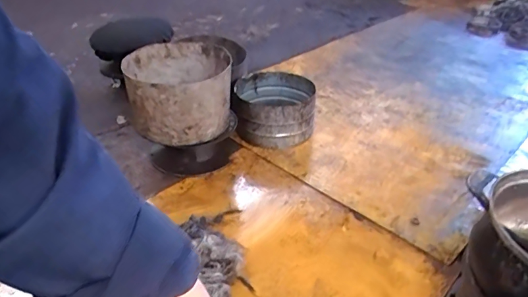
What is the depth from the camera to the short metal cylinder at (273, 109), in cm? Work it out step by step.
Opposite edges: (231, 106), (315, 106)
Actual size across the line of sight ~ 27.3 cm
Size in the image = 315 - 231 = 84 px
Focal length ~ 410 px
Distance = focal length * actual size / size in the image = 410 * 27.3 / 84 = 133.2 cm
